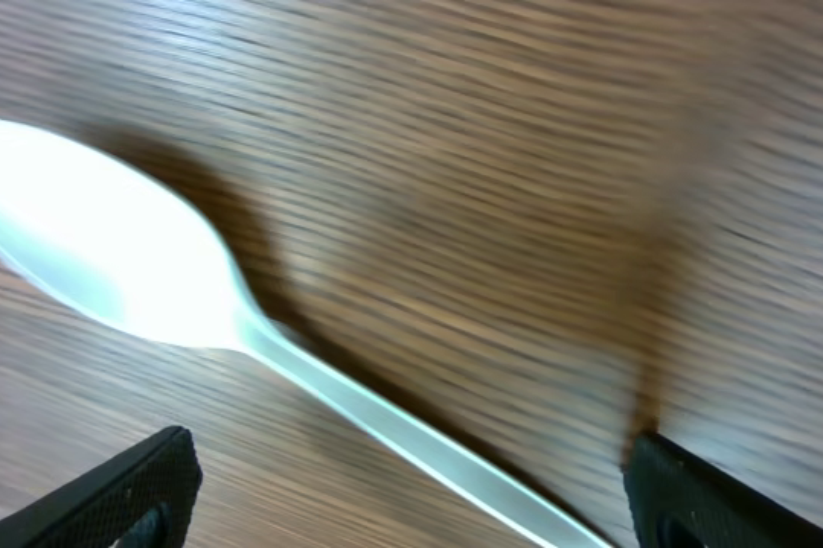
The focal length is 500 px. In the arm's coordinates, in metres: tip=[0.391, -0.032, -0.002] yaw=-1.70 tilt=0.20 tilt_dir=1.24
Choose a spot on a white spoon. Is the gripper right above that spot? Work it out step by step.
White spoon: pixel (108, 242)
Going straight down, the gripper lands at: (420, 420)
Offset right in the picture ~ -0.062 m
Offset up in the picture ~ 0.036 m
Picture right, in the arm's axes = (cos(yaw), sin(yaw)) = (cos(-1.70), sin(-1.70)) = (-0.129, -0.992)
Picture up, in the arm's axes = (-sin(yaw), cos(yaw)) = (0.992, -0.129)
Move = offset right * picture right + offset up * picture up = -0.062 * (-0.129, -0.992) + 0.036 * (0.992, -0.129) = (0.044, 0.057) m
New position = tip + move = (0.391, -0.032) + (0.044, 0.057) = (0.435, 0.025) m
Distance to move = sqrt(0.044**2 + 0.057**2) = 0.072 m
Lined up (within 0.02 m)? 0.072 >= 0.02, so no
